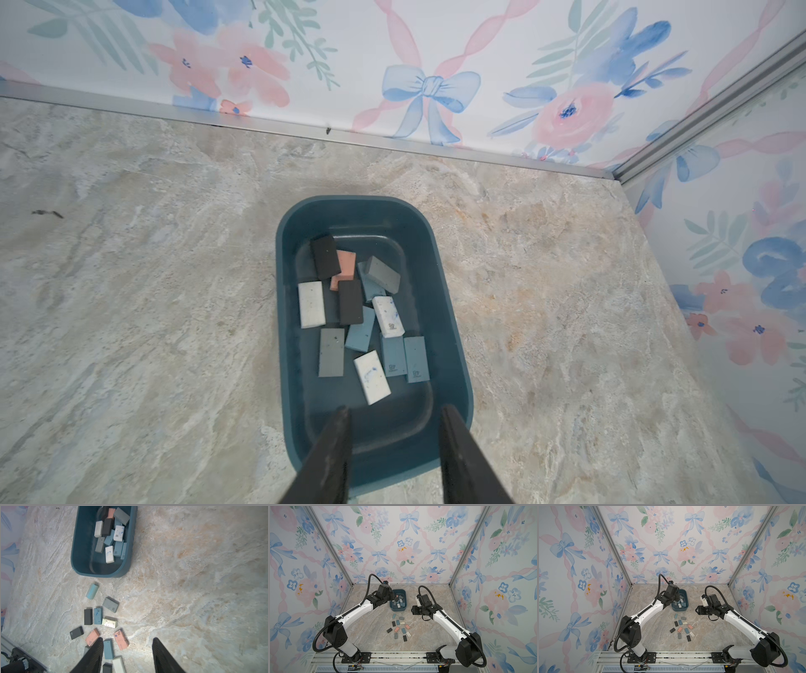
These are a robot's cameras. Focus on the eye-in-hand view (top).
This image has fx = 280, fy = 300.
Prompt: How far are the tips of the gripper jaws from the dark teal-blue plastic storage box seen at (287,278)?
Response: 20.2 centimetres

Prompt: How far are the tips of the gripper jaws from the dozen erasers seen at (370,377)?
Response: 20.7 centimetres

